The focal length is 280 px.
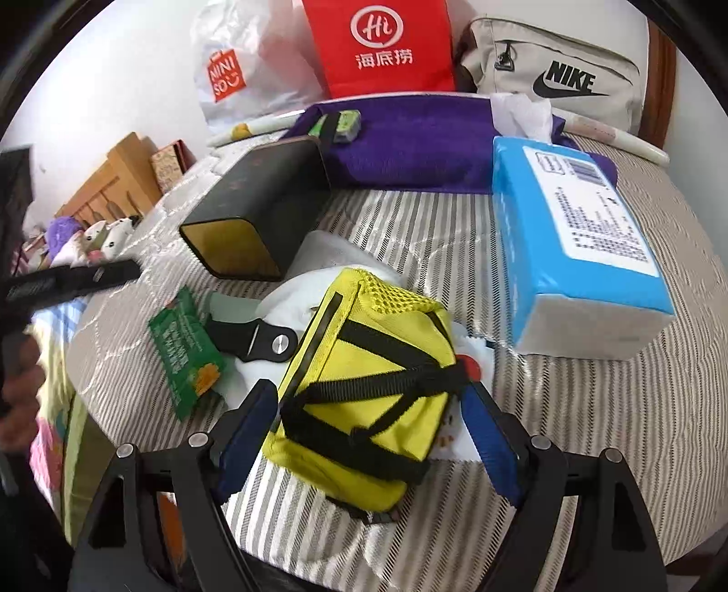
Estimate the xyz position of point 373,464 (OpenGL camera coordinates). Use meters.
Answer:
(0.002, -0.062, -0.100)

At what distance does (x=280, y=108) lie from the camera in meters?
0.383

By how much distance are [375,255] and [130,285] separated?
30.1 cm

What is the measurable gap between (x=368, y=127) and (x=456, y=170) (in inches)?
7.65

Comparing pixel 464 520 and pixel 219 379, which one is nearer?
pixel 464 520

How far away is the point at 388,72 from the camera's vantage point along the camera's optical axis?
34.5cm

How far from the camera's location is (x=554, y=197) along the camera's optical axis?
11.8 cm

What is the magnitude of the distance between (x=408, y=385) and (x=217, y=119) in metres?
0.600

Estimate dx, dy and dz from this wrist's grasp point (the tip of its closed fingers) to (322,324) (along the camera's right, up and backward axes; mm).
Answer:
(-24, 29, -5)

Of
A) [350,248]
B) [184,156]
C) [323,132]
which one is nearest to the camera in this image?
[350,248]

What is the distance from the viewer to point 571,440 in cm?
10.6

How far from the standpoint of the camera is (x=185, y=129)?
0.568 metres

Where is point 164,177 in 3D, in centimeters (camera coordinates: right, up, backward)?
(-68.2, 43.6, -66.3)

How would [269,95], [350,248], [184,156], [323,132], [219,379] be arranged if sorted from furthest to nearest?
[184,156] → [269,95] → [323,132] → [350,248] → [219,379]

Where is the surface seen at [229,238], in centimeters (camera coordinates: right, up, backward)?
(-9.4, 4.7, -16.6)

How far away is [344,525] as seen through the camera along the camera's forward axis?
0.346 feet

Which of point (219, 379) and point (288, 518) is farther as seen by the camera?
point (219, 379)

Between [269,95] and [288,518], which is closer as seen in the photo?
[288,518]

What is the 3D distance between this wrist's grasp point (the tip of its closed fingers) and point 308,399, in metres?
0.031

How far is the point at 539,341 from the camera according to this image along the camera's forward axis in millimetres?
119

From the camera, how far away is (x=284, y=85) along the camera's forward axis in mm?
356

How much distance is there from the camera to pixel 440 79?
339mm

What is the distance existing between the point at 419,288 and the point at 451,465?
0.105 metres

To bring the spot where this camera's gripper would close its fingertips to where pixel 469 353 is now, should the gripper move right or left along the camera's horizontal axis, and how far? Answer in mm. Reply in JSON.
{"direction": "right", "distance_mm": 47}

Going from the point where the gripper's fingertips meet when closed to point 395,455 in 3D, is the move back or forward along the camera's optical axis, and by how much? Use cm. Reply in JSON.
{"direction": "back", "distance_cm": 2.8}

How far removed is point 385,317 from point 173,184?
3.122ft

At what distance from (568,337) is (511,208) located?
0.079 meters
